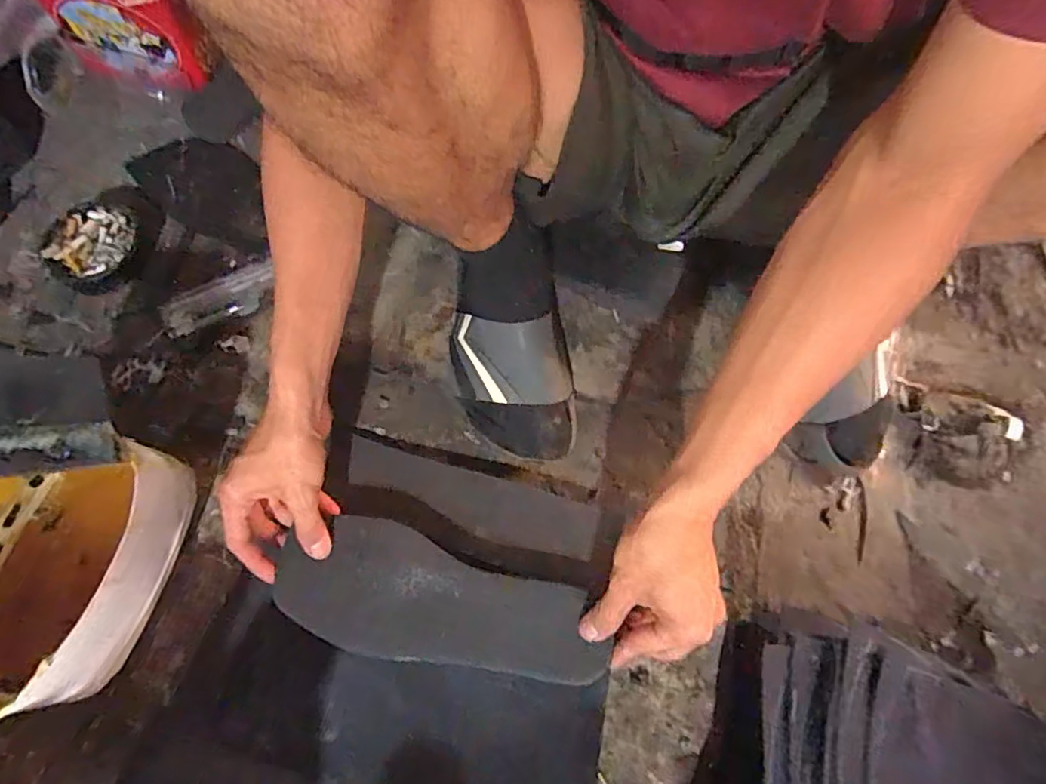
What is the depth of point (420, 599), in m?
0.448
